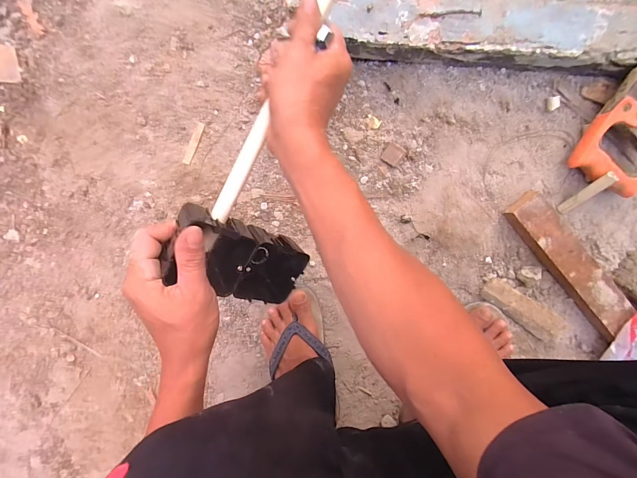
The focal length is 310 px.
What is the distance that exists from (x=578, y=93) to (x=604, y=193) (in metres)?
0.16

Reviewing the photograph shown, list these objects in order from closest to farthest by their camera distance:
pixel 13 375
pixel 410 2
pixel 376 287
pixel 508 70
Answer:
pixel 376 287, pixel 410 2, pixel 508 70, pixel 13 375

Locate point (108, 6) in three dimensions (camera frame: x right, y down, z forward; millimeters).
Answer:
(-350, -387, 515)

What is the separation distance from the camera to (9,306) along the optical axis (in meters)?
0.59

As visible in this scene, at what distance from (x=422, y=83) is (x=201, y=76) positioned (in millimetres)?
363

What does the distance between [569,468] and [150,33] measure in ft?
2.35

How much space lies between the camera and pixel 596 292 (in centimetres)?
47.9

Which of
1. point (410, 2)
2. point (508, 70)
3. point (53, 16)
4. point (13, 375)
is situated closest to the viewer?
point (410, 2)

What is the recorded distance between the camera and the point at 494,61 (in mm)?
448

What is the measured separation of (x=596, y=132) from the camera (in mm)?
437

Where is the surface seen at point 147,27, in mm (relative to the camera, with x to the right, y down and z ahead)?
(-284, -350, 513)

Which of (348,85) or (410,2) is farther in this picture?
(348,85)

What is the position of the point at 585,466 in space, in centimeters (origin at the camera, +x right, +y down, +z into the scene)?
(14.7, 12.5, 16.9)

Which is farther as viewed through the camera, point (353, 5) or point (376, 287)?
point (353, 5)

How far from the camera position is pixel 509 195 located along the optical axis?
0.49m

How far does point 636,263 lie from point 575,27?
376mm

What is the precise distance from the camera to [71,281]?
1.876ft

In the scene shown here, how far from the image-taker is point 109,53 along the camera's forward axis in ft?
1.72

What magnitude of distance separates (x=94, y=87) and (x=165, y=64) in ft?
0.44

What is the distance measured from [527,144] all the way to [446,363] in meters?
0.41

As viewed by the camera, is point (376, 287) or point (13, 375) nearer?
point (376, 287)

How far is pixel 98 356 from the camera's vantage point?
0.59m

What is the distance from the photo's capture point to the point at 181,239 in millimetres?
251
